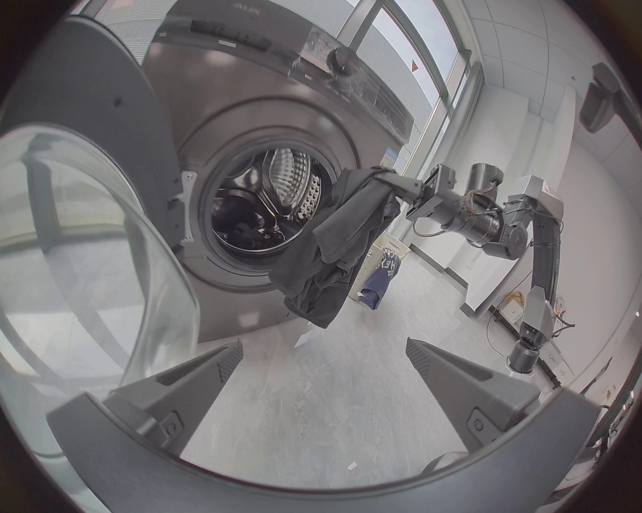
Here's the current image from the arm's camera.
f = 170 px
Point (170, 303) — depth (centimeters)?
14.1
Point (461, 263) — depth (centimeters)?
211.4
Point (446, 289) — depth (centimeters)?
178.1
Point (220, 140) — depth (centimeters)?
21.5
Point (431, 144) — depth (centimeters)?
158.8
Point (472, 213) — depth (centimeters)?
20.2
